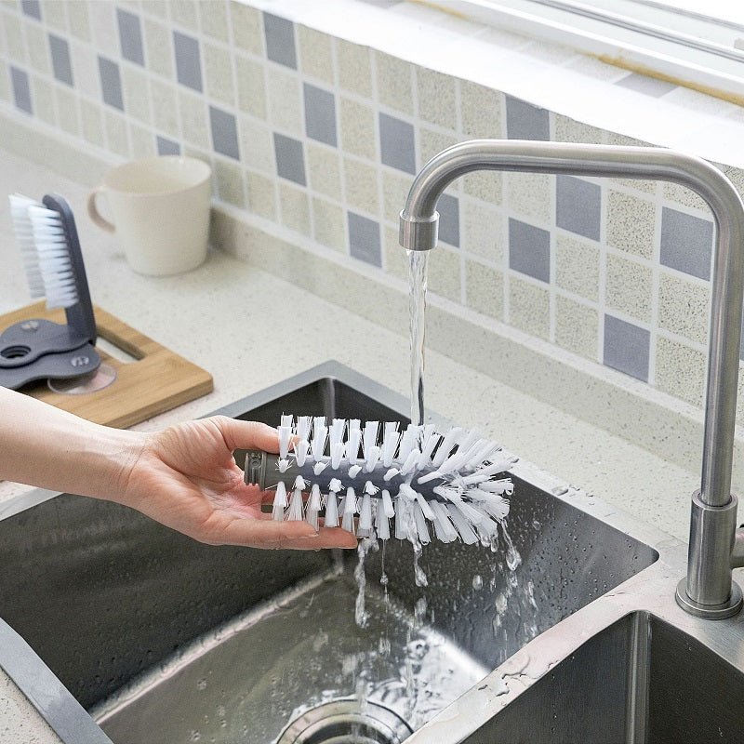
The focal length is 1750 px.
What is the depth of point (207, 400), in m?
1.37
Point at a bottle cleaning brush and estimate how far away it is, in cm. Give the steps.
Pixel: (386, 479)
Endpoints: (246, 462), (511, 492)
Apparent span = sqrt((511 - 246)^2 + (492 - 462)^2) = 267 px
Actual span ≈ 16.6 cm
Depth = focal length * actual span / apparent span = 1750 * 16.6 / 267 = 108.8 cm
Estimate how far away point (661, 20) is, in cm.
133.3
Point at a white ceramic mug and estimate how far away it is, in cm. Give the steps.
Pixel: (157, 212)
Endpoints: (128, 163), (191, 269)
Apparent span = sqrt((191 - 128)^2 + (269 - 163)^2) = 123 px
Actual span ≈ 10.9 cm
Depth = focal length * actual span / apparent span = 1750 * 10.9 / 123 = 155.1 cm
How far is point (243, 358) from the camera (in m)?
1.43
